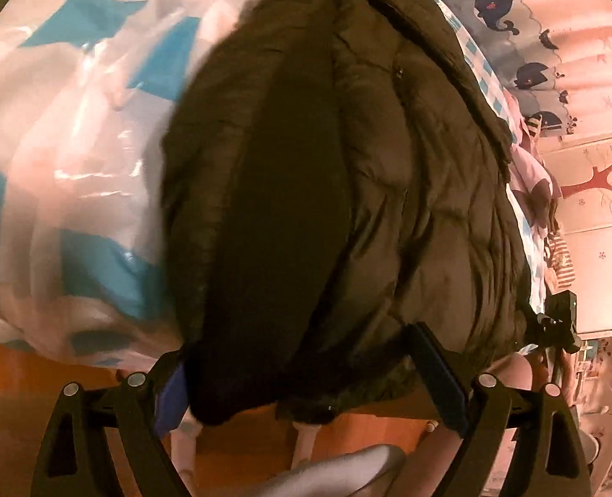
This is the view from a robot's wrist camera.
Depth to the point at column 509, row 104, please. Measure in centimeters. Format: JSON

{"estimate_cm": 85.3}

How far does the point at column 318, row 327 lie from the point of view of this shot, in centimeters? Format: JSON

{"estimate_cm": 10.0}

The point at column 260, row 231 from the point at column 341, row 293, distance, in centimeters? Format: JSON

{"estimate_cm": 3.9}

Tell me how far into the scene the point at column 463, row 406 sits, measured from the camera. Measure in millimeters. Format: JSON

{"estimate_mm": 59}

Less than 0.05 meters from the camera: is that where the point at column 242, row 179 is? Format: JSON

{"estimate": false}

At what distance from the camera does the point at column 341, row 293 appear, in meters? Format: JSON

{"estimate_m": 0.101}

